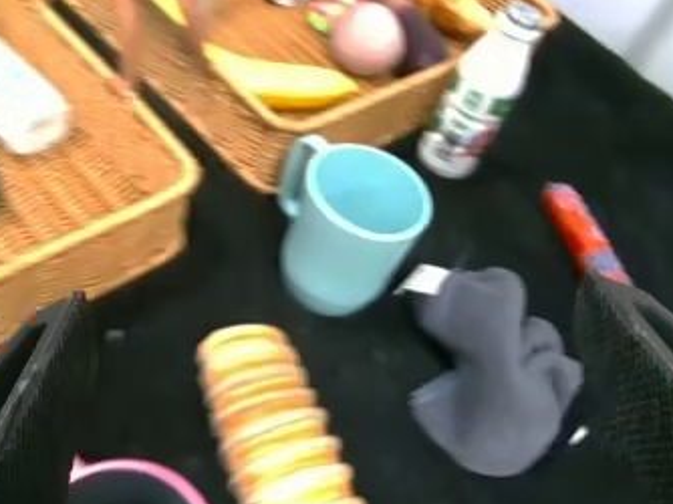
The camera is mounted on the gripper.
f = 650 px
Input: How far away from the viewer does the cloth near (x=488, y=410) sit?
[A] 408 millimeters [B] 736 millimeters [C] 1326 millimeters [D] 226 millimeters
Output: A
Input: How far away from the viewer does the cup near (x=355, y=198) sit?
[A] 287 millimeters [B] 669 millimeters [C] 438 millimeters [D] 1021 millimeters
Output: C
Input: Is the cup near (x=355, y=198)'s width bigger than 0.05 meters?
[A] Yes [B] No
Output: A
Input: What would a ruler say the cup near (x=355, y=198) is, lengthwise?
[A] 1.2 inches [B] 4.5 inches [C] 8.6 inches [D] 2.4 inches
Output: B
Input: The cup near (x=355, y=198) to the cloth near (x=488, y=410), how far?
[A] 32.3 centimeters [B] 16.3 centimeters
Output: B
